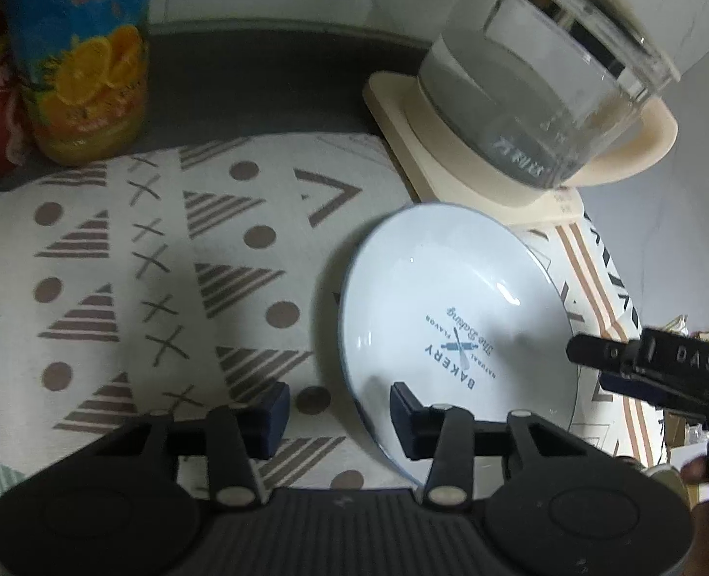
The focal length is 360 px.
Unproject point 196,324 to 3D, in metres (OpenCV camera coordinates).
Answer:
(-0.079, 0.018, 0.169)

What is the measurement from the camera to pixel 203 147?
0.206m

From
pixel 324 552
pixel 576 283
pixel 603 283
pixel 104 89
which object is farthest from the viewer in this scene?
pixel 603 283

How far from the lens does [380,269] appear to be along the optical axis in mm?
195

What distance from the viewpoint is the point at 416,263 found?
0.216 m

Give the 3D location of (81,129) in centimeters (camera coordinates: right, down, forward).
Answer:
(-15.1, -9.2, 14.6)

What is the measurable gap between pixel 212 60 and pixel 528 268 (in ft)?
0.903

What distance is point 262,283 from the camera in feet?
0.625

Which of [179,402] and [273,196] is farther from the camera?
[273,196]

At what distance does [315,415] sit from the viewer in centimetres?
17.5

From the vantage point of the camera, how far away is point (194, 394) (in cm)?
15.6

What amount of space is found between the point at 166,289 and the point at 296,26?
0.230 metres

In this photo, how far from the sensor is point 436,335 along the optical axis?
0.714 feet

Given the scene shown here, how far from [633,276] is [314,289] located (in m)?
0.966

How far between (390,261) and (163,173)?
5.72 inches

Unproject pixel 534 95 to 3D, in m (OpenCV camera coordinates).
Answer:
(0.107, -0.116, 0.175)

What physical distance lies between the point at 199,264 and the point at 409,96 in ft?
0.656

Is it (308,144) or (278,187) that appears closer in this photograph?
(278,187)

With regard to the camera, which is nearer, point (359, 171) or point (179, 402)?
point (179, 402)

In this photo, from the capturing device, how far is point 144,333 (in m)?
0.156

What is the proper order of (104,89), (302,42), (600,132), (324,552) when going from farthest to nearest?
(302,42), (600,132), (104,89), (324,552)

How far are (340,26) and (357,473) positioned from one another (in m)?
0.337

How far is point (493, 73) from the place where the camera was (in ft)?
0.600
